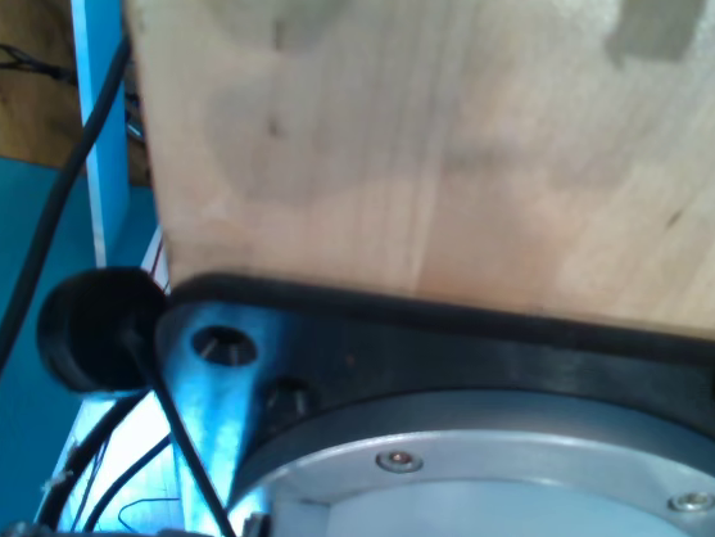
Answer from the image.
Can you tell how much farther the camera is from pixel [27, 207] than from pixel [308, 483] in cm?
Approximately 118.6 cm.
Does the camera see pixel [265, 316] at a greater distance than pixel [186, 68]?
Yes.
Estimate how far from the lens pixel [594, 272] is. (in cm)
I'd say 11.9 cm.
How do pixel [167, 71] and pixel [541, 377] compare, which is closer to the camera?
Going with pixel [167, 71].
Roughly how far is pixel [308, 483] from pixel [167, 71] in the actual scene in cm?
I'd say 8.5 cm.
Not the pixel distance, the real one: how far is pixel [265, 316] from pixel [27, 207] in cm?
About 133.1 cm, straight-line.
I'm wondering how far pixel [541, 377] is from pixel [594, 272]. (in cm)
Close to 2.2 cm.
